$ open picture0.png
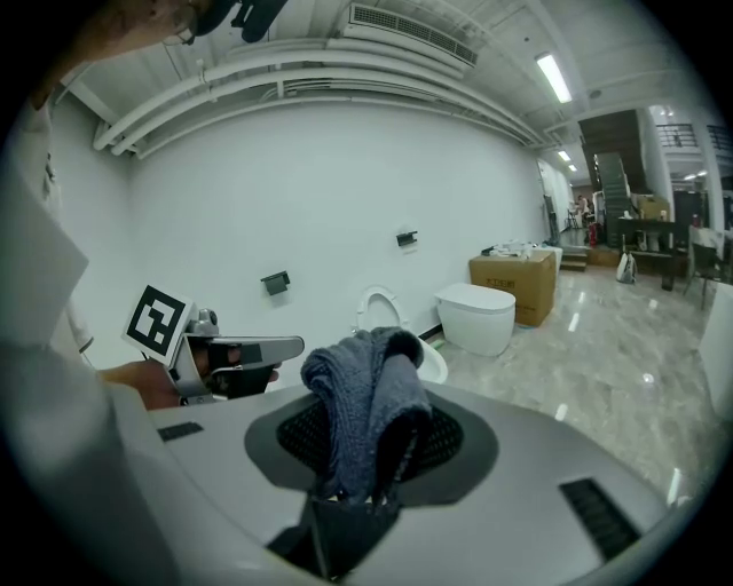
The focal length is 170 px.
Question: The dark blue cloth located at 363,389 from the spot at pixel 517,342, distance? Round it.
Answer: Roughly 1.8 m

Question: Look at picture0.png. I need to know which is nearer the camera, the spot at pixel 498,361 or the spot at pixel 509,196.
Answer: The spot at pixel 498,361

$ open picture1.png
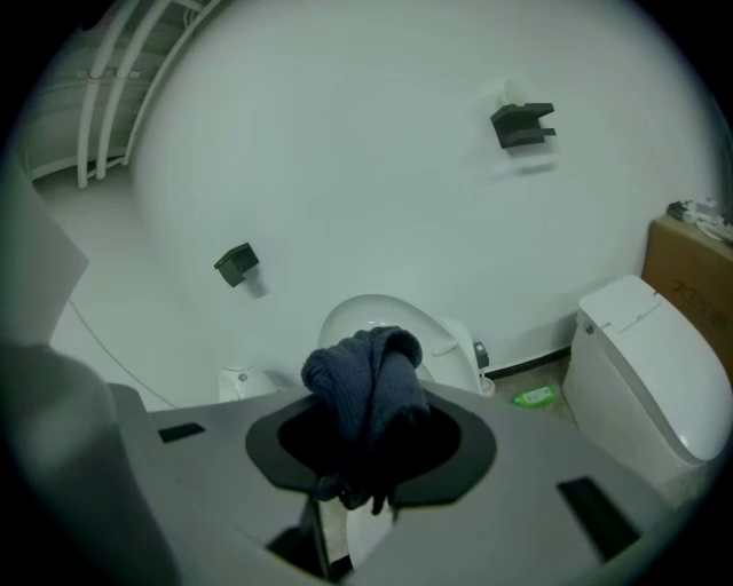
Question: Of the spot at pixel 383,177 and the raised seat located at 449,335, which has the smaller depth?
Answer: The raised seat located at 449,335

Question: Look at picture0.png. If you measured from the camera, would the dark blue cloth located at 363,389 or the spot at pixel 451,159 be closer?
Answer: The dark blue cloth located at 363,389

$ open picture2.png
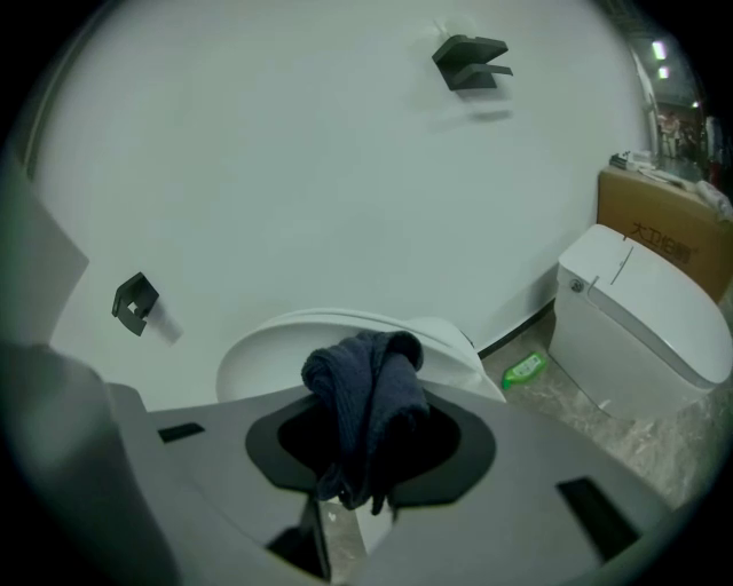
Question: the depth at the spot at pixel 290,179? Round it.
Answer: Roughly 0.3 m

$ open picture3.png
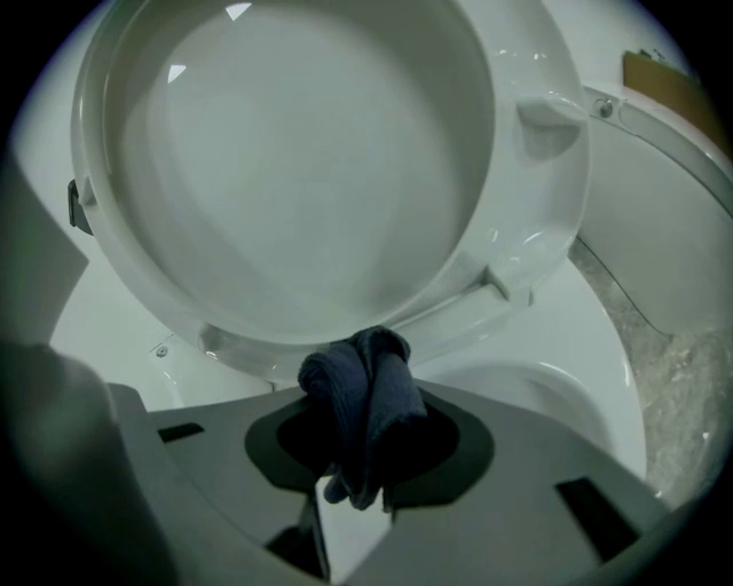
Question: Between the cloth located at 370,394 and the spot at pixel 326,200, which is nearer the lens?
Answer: The cloth located at 370,394

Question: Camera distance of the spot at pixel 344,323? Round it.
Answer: Roughly 0.2 m

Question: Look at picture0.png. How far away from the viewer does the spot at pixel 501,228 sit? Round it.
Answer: Roughly 2.0 m

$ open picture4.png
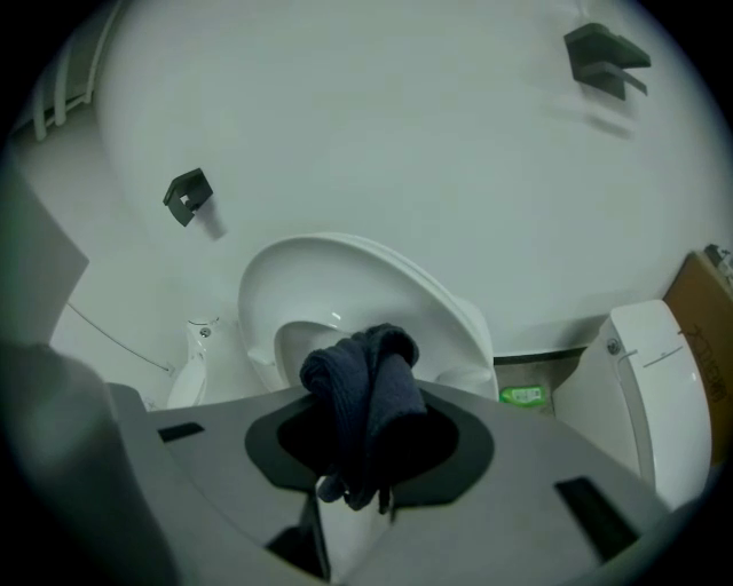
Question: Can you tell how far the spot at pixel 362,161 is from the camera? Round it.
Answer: Roughly 0.3 m

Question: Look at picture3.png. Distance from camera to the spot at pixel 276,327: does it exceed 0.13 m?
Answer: Yes

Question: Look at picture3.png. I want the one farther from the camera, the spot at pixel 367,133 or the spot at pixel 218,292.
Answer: The spot at pixel 218,292

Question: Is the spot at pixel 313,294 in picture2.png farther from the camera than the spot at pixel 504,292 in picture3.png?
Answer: Yes

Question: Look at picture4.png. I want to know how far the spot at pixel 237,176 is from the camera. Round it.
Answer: Roughly 0.4 m

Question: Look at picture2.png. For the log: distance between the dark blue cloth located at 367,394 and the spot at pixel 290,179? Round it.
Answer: Roughly 0.4 m

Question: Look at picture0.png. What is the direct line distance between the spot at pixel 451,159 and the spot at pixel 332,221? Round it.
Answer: Roughly 1.6 m

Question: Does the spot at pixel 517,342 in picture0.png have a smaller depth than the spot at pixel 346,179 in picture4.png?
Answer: No

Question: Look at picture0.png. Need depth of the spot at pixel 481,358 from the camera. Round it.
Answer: Roughly 1.3 m

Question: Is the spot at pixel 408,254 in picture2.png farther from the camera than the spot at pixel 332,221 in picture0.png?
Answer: No

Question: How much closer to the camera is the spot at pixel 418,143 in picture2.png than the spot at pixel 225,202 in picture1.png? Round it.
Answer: 0.3 m

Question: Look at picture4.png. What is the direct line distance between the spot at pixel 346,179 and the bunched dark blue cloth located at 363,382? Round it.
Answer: Roughly 0.4 m

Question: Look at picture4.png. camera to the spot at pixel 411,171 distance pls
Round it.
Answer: Roughly 0.3 m

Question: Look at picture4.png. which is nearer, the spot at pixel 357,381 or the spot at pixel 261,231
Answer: The spot at pixel 357,381

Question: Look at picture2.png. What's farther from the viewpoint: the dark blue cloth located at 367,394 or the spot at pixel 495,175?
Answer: The spot at pixel 495,175

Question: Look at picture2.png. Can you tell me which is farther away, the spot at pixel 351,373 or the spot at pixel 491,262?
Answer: The spot at pixel 491,262

